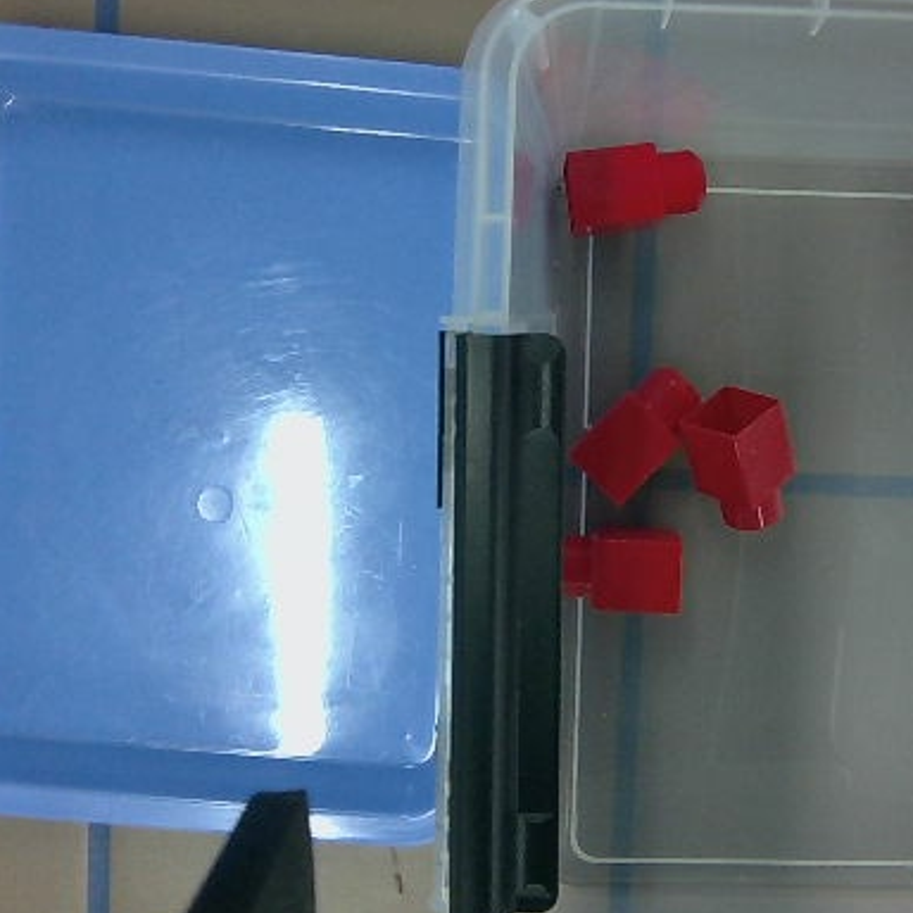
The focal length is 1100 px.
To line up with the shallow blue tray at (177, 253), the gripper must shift left.
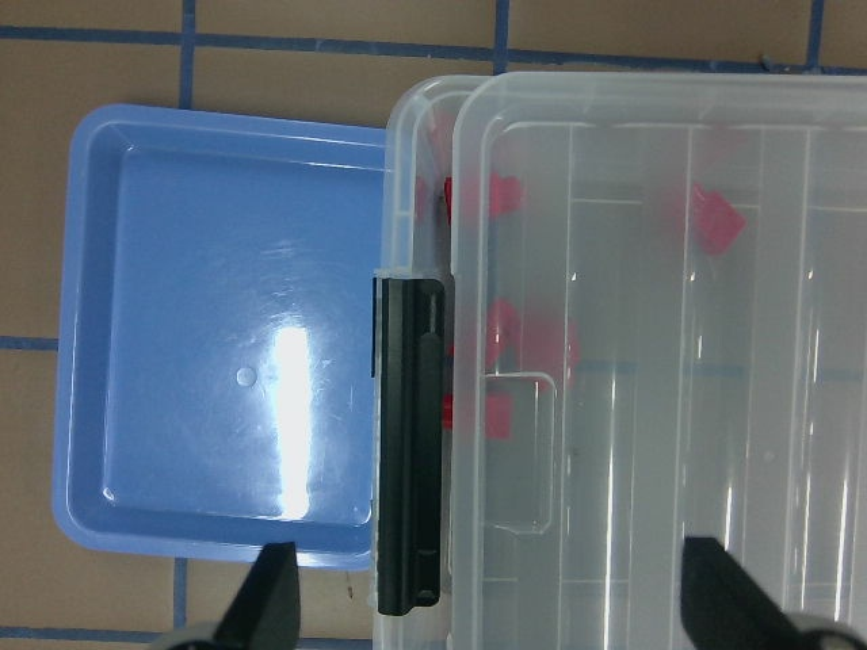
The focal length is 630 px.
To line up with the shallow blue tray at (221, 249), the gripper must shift left.
